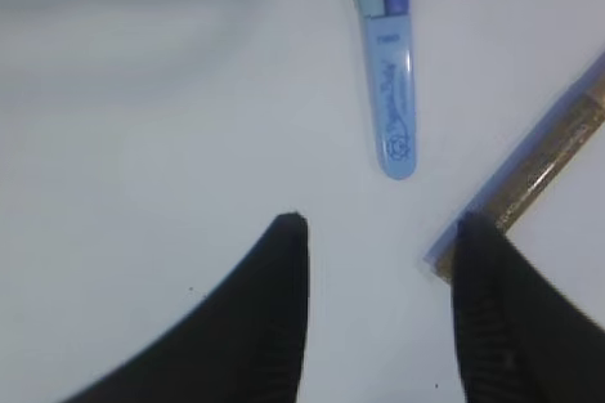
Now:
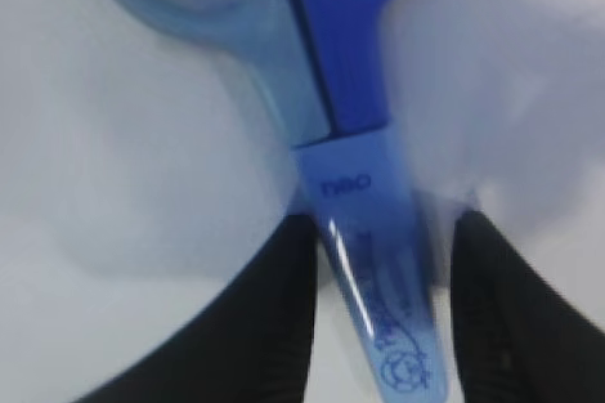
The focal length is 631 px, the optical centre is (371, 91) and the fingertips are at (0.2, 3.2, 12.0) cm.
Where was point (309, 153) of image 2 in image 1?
[374, 22]
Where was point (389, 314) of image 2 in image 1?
[396, 111]
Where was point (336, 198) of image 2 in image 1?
[382, 45]
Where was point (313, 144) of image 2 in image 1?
[376, 18]
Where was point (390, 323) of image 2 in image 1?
[395, 117]
